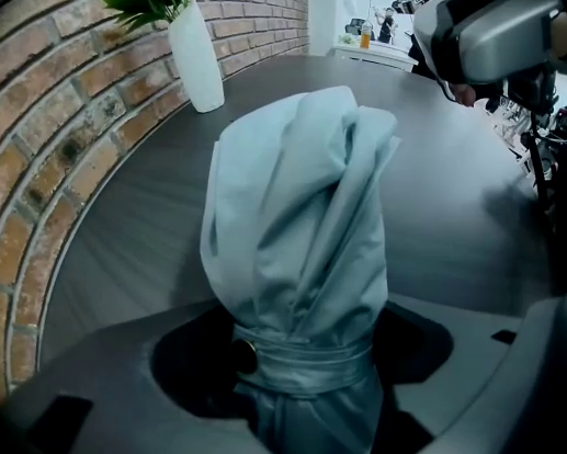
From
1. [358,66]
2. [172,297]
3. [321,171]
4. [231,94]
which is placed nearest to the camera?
[321,171]

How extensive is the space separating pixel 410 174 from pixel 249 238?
20.5cm

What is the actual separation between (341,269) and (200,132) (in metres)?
0.298

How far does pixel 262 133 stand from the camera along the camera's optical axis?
68mm

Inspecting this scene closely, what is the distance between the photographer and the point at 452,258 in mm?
112

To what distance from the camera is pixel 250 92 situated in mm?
305

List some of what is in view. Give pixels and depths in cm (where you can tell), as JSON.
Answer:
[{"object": "folded umbrella", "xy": [302, 233], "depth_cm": 6.3}, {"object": "strap", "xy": [302, 360]}]

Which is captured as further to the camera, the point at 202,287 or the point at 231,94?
the point at 231,94

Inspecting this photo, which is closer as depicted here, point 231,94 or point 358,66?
point 231,94

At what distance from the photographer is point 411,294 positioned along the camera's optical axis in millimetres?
106

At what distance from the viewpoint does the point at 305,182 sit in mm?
59

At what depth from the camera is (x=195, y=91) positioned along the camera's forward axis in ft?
0.765

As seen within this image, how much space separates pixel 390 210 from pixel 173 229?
220mm

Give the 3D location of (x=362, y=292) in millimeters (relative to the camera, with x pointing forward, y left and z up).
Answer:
(60, -31, -27)

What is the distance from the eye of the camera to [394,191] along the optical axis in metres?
0.153

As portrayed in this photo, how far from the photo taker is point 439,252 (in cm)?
11.7

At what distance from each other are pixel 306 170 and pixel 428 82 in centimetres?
86.1

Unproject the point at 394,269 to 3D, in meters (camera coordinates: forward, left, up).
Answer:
(0.118, -0.091, -0.037)
